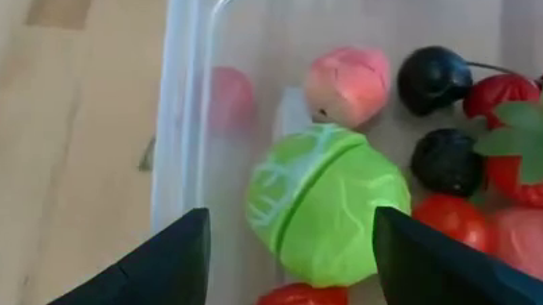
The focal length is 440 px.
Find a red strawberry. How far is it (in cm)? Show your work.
Location: (504, 88)
Edges: (469, 116), (526, 78)
Apparent span = sqrt((526 - 469)^2 + (116 - 78)^2) = 69 px
Physical span ≈ 2.3 cm
Depth = focal length * physical span / apparent span = 440 * 2.3 / 69 = 14.7 cm
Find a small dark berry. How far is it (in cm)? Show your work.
Location: (446, 165)
Edges: (442, 191), (454, 129)
Apparent span = sqrt((454 - 442)^2 + (191 - 129)^2) = 63 px
Physical span ≈ 2.2 cm
Depth = focal length * physical span / apparent span = 440 * 2.2 / 63 = 15.4 cm
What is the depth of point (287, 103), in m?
0.18
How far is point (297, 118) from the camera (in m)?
0.17
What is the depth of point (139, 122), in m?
0.19
